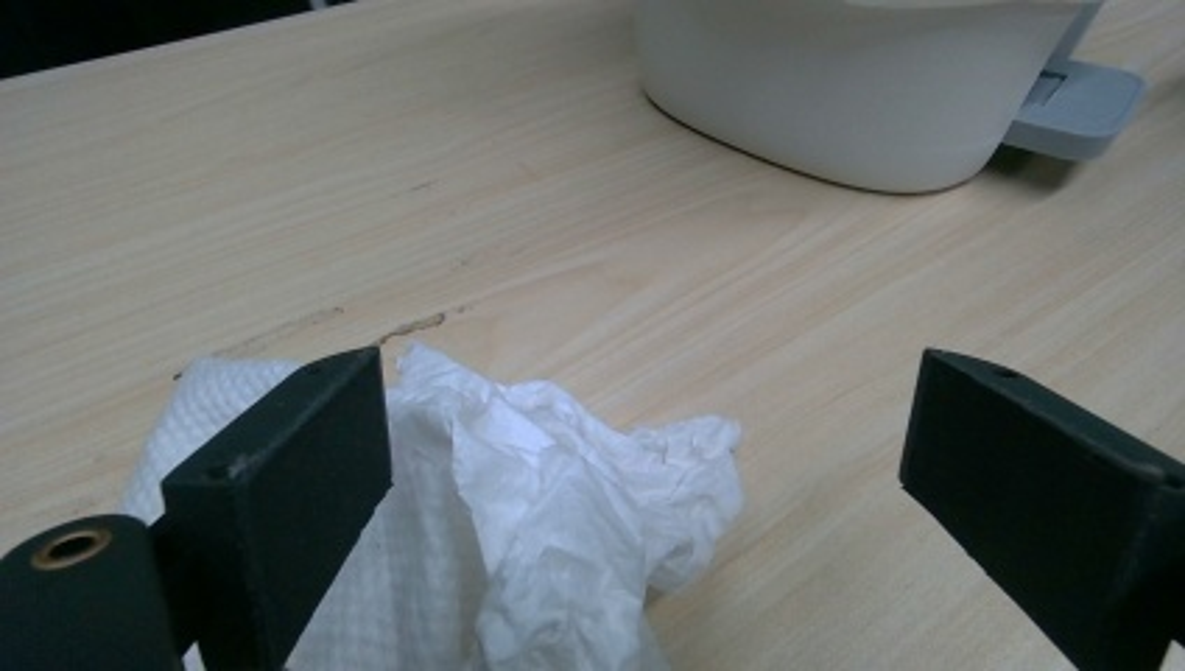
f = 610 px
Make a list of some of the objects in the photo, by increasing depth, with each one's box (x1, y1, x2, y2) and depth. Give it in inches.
- white paper towel: [123, 344, 741, 671], 4.1 in
- white plastic container: [637, 0, 1098, 193], 8.7 in

